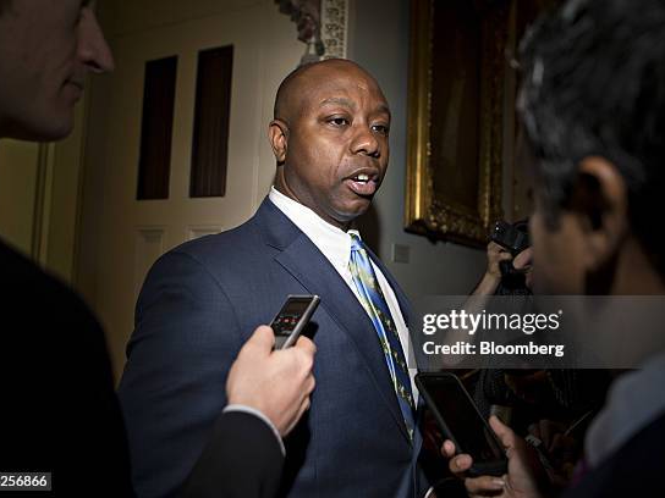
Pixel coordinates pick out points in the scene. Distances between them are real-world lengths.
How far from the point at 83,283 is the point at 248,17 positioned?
1.20 meters

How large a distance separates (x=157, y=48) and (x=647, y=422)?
242 cm

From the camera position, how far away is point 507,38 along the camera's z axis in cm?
357

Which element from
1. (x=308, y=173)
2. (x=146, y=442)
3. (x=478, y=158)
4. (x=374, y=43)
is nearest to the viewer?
(x=146, y=442)

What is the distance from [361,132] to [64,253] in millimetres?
1360

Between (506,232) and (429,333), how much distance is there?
1.04ft

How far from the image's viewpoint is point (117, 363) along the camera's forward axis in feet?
7.82

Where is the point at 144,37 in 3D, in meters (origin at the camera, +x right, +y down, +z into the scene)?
(-0.78, -0.88, 2.50)

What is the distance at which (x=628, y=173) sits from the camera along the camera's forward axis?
17.6 inches

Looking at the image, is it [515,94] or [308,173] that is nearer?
[308,173]

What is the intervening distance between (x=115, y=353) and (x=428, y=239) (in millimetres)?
1389

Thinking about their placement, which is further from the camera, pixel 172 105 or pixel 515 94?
pixel 515 94

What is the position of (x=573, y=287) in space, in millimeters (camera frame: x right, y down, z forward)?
(212, 34, 525)

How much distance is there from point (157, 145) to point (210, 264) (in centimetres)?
160

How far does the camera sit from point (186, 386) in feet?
2.76

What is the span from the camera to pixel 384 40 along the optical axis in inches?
91.6

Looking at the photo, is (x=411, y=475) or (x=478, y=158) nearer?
(x=411, y=475)

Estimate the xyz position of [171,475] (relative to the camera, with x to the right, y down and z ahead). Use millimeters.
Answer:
(-216, 305, 811)

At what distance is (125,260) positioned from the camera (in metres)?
2.42

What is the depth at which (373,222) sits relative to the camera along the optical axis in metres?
2.23

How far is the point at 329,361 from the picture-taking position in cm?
100

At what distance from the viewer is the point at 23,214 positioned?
75.7 inches

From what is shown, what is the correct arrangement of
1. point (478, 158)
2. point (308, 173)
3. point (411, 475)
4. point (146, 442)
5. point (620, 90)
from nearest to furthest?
point (620, 90) → point (146, 442) → point (411, 475) → point (308, 173) → point (478, 158)
